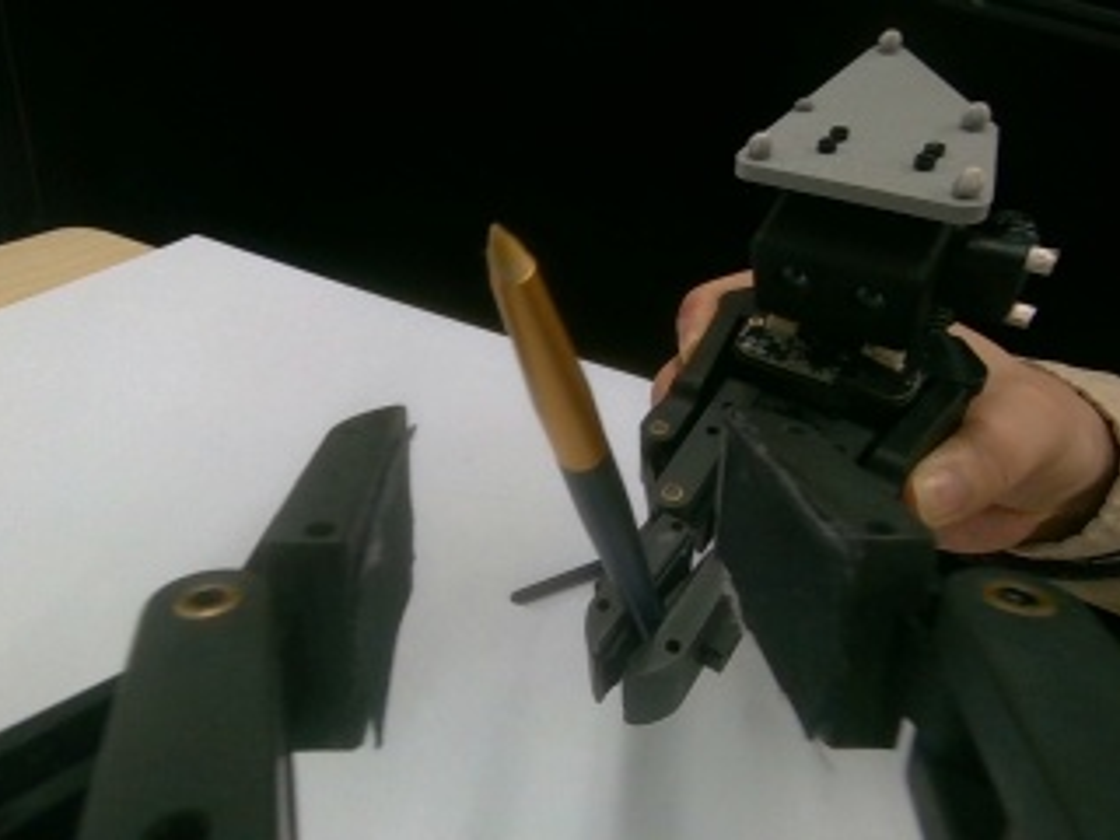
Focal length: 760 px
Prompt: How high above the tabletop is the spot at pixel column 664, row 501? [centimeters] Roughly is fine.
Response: 12

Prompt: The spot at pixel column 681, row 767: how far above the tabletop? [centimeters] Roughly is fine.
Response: 0

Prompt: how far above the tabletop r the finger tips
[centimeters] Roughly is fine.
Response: 16

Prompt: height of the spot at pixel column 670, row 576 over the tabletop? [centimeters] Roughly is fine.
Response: 11

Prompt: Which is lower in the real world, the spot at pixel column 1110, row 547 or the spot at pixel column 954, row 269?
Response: spot at pixel column 1110, row 547

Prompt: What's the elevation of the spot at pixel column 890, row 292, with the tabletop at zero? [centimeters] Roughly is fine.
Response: 18

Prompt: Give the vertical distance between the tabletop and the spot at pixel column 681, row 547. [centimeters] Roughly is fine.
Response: 12

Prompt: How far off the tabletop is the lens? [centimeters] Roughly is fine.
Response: 22

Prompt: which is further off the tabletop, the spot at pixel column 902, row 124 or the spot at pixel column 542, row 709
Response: spot at pixel column 902, row 124

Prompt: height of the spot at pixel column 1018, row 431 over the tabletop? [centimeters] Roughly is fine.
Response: 15

